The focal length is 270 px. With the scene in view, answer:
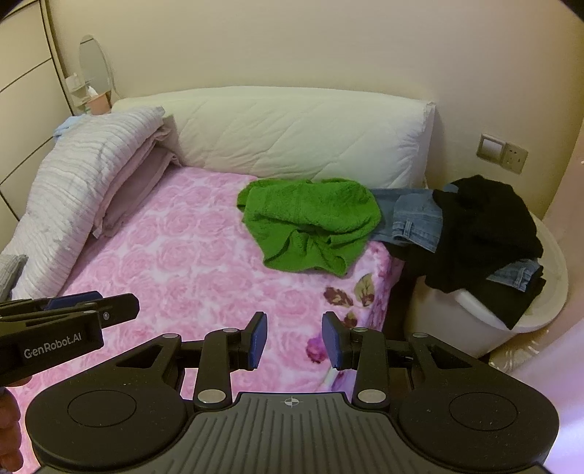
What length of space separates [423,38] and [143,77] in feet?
3.60

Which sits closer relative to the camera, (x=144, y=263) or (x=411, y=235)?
(x=411, y=235)

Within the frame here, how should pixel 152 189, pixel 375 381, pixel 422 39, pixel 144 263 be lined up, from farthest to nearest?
pixel 152 189 → pixel 144 263 → pixel 422 39 → pixel 375 381

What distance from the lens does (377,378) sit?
64 millimetres

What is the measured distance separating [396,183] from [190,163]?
0.71 meters

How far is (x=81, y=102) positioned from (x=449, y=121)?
185.7 centimetres

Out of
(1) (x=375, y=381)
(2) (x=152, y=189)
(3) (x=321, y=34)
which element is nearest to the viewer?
(1) (x=375, y=381)

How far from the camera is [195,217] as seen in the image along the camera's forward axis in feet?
2.67

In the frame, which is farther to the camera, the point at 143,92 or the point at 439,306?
the point at 143,92

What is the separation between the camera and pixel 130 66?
0.86 m

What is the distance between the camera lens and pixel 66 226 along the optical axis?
2.089ft

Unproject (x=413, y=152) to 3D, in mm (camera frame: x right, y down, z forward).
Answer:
(313, -241, 584)

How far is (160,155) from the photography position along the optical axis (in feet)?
2.83

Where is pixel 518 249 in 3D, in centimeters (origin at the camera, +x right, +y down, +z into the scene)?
(49.9, -0.2, 42.5)

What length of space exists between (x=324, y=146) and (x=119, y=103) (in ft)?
3.62

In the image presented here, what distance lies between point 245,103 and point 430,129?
0.53 meters

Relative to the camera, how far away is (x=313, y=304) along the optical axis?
57.8cm

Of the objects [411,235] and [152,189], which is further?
[152,189]

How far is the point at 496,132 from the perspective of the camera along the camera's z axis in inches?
20.27

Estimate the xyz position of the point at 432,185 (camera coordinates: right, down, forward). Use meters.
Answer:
(0.463, -0.204, 0.754)

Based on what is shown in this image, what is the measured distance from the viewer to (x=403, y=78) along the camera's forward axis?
21.73 inches

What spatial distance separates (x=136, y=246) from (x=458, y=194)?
932 millimetres

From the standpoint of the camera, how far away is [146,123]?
2.439ft
